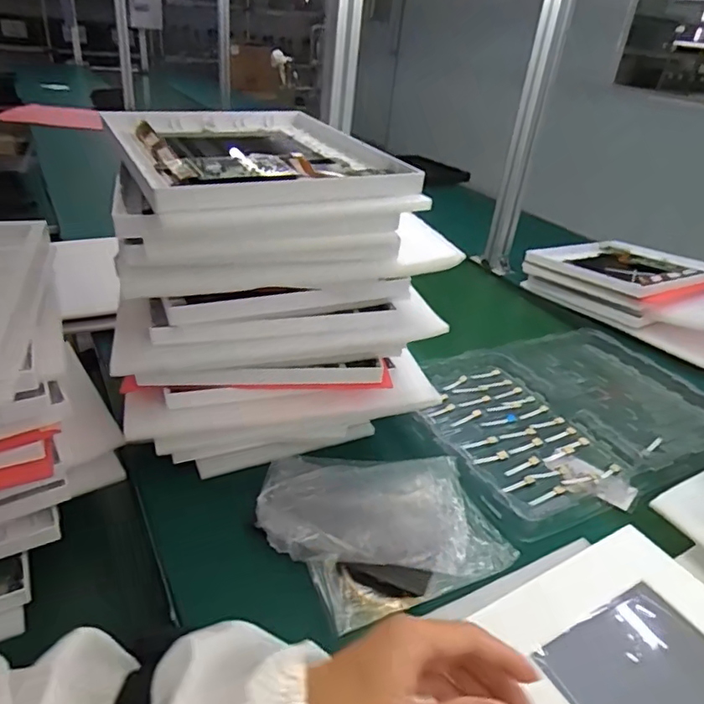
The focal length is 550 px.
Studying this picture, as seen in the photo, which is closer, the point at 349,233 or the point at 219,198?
the point at 219,198

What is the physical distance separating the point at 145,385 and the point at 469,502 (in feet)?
1.208

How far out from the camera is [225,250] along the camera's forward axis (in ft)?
1.550

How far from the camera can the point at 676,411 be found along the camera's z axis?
2.701 feet

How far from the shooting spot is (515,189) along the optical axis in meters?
1.201

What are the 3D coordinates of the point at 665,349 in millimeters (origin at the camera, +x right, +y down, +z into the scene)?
(533, -5, 937)

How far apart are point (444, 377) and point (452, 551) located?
33.6 centimetres

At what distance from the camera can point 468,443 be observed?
70.8cm

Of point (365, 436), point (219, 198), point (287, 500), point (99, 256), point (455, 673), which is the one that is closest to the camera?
point (455, 673)

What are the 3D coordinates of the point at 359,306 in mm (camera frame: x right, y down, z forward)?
(8, -48, 580)

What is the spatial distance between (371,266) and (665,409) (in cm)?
56.8

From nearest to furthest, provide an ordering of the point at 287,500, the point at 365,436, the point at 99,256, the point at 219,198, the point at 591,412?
the point at 219,198, the point at 287,500, the point at 365,436, the point at 591,412, the point at 99,256

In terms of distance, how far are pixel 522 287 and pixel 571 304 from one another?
113mm

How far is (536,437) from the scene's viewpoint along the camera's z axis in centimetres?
73.1

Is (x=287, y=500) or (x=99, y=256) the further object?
(x=99, y=256)

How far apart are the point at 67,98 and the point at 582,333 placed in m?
2.283

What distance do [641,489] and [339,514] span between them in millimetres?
371

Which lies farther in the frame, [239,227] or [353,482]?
[353,482]

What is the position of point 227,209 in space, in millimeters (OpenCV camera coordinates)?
(-102, -116, 450)

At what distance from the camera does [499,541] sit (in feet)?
1.870

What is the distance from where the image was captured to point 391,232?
1.697ft

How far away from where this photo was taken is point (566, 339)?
96.3 cm

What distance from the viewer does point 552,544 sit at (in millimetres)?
575
